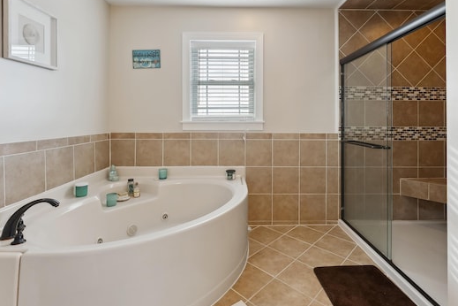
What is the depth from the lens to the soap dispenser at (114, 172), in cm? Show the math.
Edges: (113, 165), (113, 181)
True span across the line of sight ≈ 16.3 cm
Span in the image = 181 - 165 = 16 px
Focal length ≈ 240 px
Distance = focal length × true span / span in the image = 240 × 16.3 / 16 = 244.5 cm
